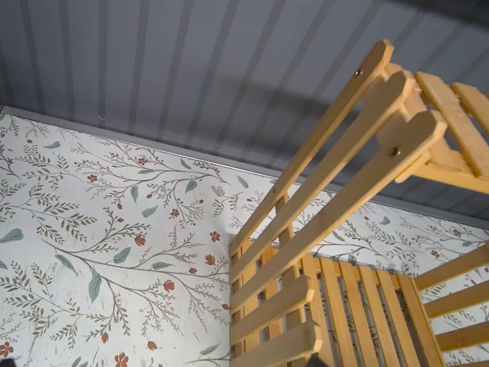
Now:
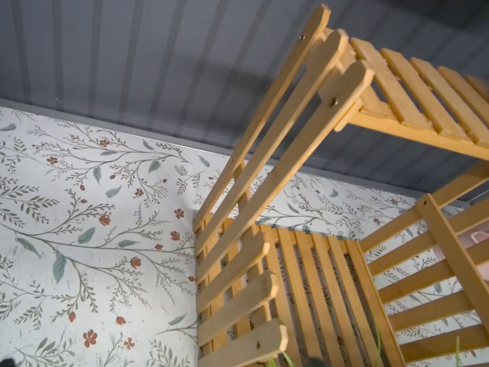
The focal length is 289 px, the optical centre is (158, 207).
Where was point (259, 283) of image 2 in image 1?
[300, 330]
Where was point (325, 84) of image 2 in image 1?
[385, 127]
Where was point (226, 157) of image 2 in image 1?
[267, 181]
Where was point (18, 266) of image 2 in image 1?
[56, 282]
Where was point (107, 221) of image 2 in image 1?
[142, 241]
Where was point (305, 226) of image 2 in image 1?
[351, 256]
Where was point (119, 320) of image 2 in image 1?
[151, 345]
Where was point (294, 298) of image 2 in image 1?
[337, 336]
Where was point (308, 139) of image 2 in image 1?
[363, 186]
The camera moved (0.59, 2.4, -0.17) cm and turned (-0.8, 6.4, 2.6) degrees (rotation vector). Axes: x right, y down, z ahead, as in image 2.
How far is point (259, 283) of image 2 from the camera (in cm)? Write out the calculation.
Match in image 1: (300, 330)
Lens distortion: small, but non-square pixels can throw off triangulation
Depth ≈ 23.5 cm
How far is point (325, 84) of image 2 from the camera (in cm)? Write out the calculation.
Match in image 1: (385, 127)
Lens distortion: small, but non-square pixels can throw off triangulation
Depth ≈ 20.4 cm
